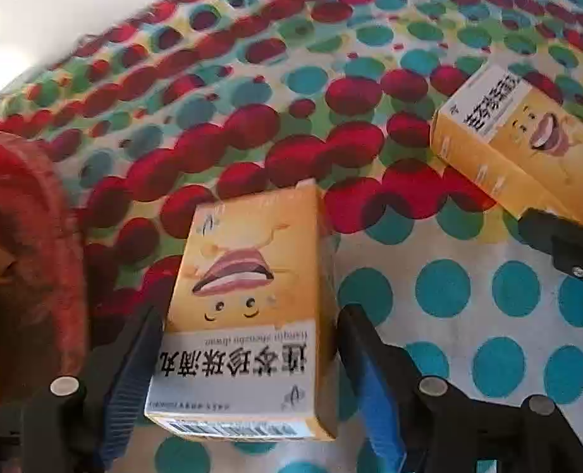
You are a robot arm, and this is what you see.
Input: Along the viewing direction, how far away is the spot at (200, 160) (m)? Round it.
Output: Roughly 0.20 meters from the viewpoint.
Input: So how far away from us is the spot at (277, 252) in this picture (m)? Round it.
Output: Depth: 0.12 meters.
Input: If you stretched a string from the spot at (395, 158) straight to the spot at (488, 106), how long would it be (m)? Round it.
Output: I get 0.05 meters.
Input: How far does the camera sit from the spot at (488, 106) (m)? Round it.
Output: Around 0.15 meters.
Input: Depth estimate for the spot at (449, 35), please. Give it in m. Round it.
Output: The spot at (449, 35) sits about 0.21 meters away.
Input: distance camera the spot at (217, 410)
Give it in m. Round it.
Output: It's roughly 0.10 meters from the lens.
